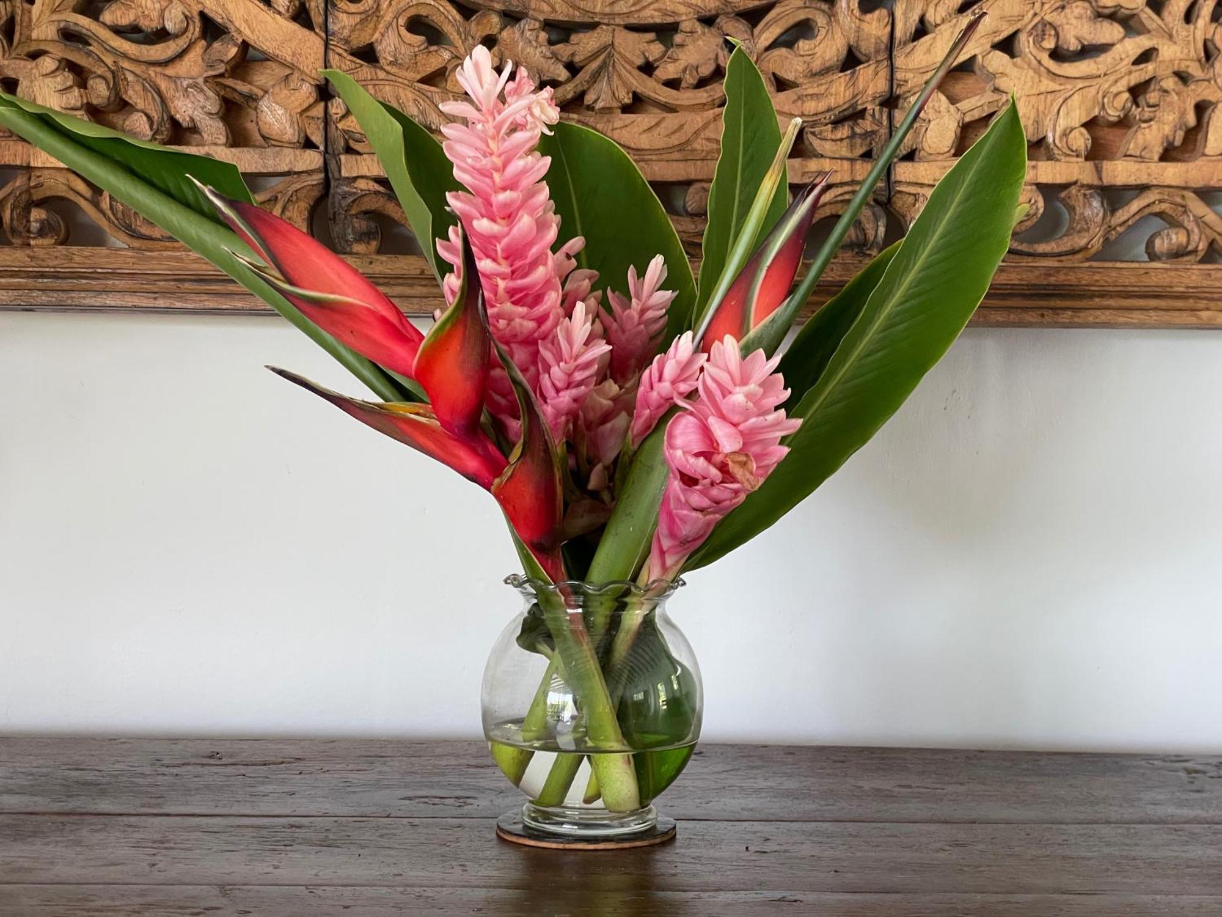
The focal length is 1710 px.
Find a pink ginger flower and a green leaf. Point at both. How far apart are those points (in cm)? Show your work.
Pink ginger flower: at (507, 214), depth ≈ 92.8 cm
Green leaf: at (896, 325), depth ≈ 100.7 cm
Gap in the image plane ≈ 23.1 cm
Depth gap = 100.7 − 92.8 = 7.9 cm
Total distance = √(gap in the image plane² + depth gap²) = √(23.1² + 7.9²) = 24.4 cm
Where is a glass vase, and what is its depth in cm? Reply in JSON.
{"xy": [590, 705], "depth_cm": 101.0}
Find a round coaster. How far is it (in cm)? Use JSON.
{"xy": [563, 842], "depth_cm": 103.9}
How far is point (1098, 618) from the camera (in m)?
1.39
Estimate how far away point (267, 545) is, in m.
1.38
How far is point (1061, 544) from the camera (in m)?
1.39
